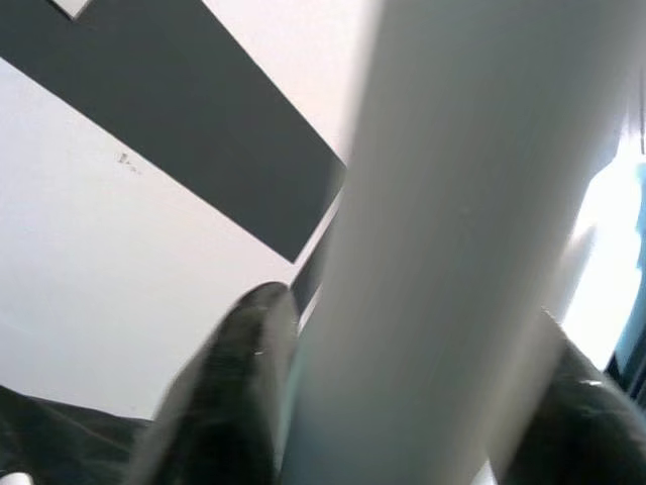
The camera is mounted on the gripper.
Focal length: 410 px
### How far away from the viewer does point column 266, row 72 sit? No need to be exact.
Approximately 57cm.

### i need the depth for point column 109, row 190
No need to be exact.
51cm, roughly.

### Which one is closer to the lens, point column 84, row 180 or point column 248, row 243, in this image?
Point column 84, row 180 is in front.

### How far from the camera would you say point column 114, row 138 is? No need to be exact.
Somewhere near 50cm.

### Tell me the distance from the viewpoint to point column 234, row 78. No need to be exact.
That's 55cm.

